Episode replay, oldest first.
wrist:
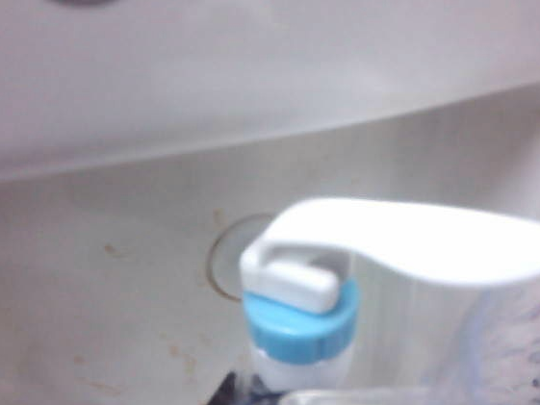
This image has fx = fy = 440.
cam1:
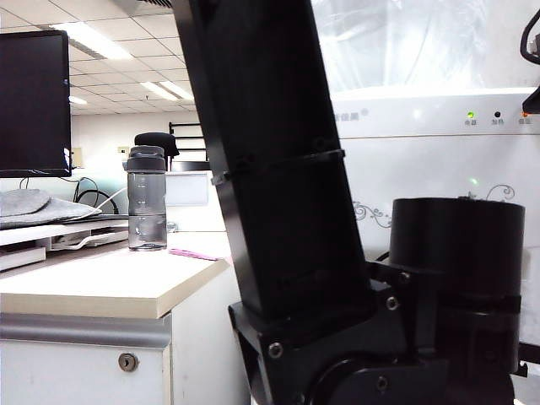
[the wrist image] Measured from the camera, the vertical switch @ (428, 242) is seven centimetres away.
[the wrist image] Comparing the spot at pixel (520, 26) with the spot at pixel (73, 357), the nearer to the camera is the spot at pixel (520, 26).
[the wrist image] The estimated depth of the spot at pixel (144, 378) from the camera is fifteen centimetres.
